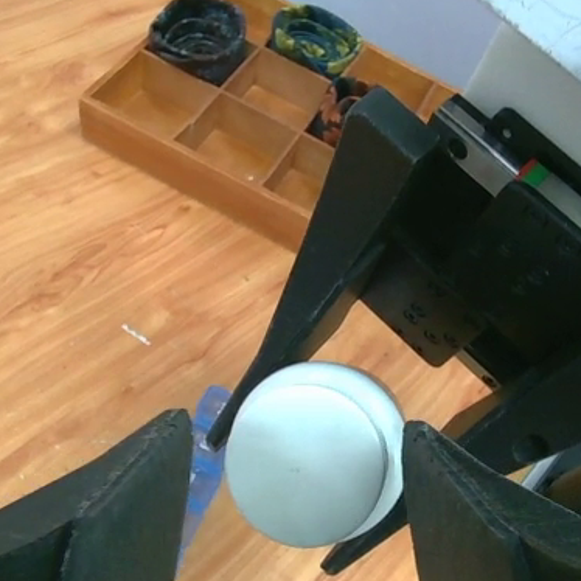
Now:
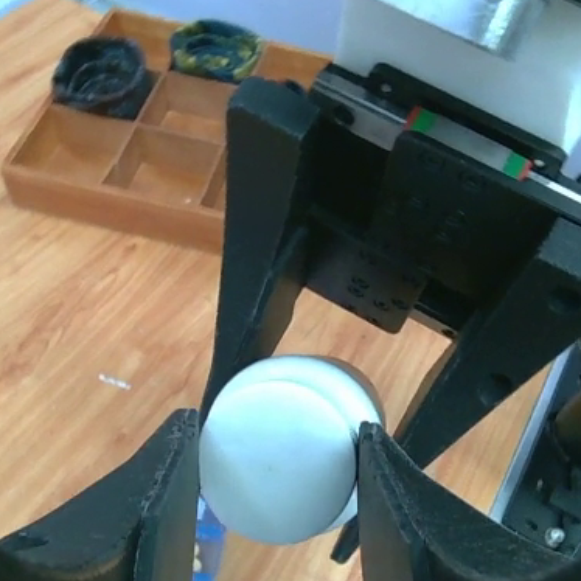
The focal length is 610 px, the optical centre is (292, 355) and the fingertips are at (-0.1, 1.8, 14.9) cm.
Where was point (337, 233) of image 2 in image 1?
[411, 258]
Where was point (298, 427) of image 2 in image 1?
[332, 433]
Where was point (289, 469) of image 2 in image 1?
[317, 473]
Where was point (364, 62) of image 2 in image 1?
[492, 103]
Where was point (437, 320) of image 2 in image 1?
[480, 366]
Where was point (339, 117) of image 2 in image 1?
[452, 149]
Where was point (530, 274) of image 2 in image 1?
out of view
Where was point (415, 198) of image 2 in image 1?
[505, 246]
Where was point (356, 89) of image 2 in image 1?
[477, 126]
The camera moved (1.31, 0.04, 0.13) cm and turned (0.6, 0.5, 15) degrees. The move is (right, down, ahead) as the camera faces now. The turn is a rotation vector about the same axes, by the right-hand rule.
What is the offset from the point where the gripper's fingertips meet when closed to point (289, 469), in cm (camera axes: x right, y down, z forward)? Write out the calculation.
Same point in image 1: (317, 473)
Lens distortion: small
Without the rotation = (317, 473) rotated by (-0.6, -0.5, -15) degrees = (342, 470)
Parallax in x = 342 − 289 = 53 px
Pixels from centre = 342 − 292 = 50 px
Depth = (focal length × move right − pixels from centre × move ahead) / parallax = (610 × 1.31 − 50 × 0.13) / 53 = (799.1 − 6.5) / 53 = 792.6 / 53 = 15.0 cm
Right of the camera = (x − centre x) × depth / focal length = (289 − 292) × 15.0 / 610 = -0.1 cm
Down from the camera = (y − centre y) × depth / focal length = (469 − 355) × 15.0 / 610 = 2.8 cm
From the fingertips = (right, down, depth) − fingertips = (-0.1, 2.8, 15.0) − (-0.1, 1.8, 14.9) = (0.0, 1.0, 0.1) cm
Is that point where the fingertips would close? yes
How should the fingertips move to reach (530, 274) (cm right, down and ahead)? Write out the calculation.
Same point in image 1: out of view, so can't triangulate
Estimated depth ≈ 13.2 cm
Right of the camera = (x − centre x) × depth / focal length = (530 − 292) × 13.2 / 610 = 5.2 cm
Down from the camera = (y − centre y) × depth / focal length = (274 − 355) × 13.2 / 610 = -1.8 cm
From the fingertips = (right, down, depth) − fingertips = (5.2, -1.8, 13.2) − (-0.1, 1.8, 14.9) = (5.3, -3.6, -1.7) cm
Is that point where the fingertips would close? no
